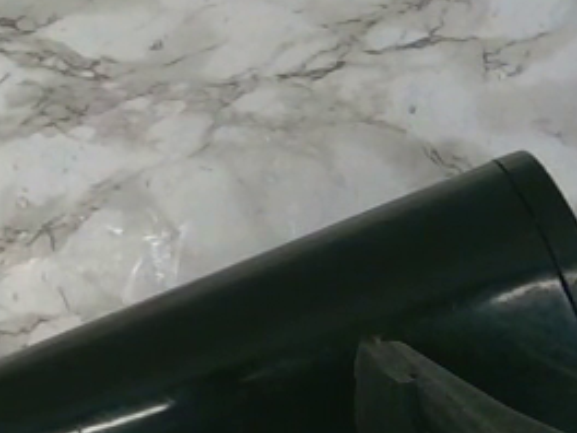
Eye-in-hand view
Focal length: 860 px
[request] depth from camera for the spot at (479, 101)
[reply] 39.2 cm
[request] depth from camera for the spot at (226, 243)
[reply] 40.3 cm
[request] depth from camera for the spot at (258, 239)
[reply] 40.1 cm
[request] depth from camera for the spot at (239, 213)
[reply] 40.3 cm
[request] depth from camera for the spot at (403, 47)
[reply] 39.8 cm
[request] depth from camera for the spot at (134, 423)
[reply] 21.2 cm
